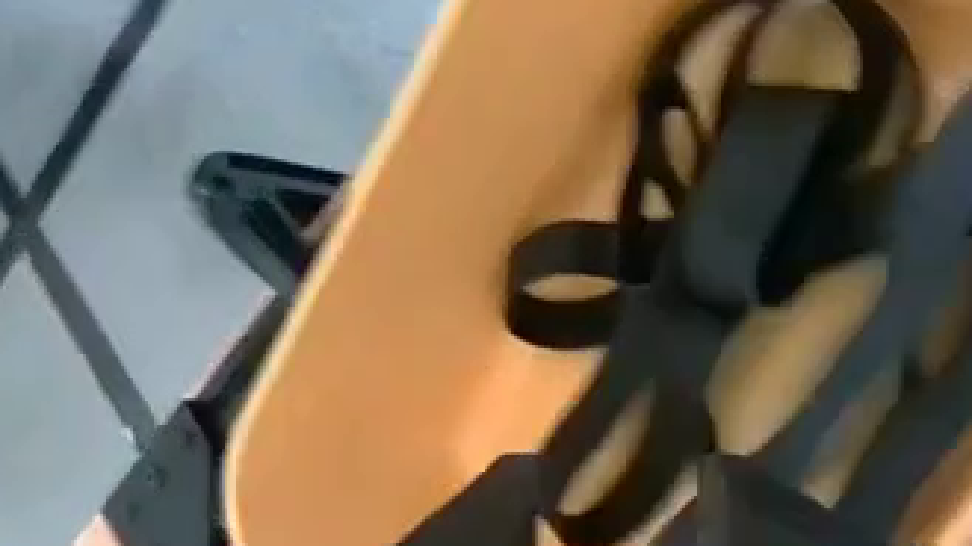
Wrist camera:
[request] So if I just push forward from here, do I pass within 0.4 inches of the yellow basket at (477, 231)?
[reply] No
[request] How much reach is still needed along the approach axis to get level with the yellow basket at (477, 231)? Reply in plain English.
[reply] Counting only the direction the gripper points, the yellow basket at (477, 231) is ahead of the jaw tips by 5.0 inches.
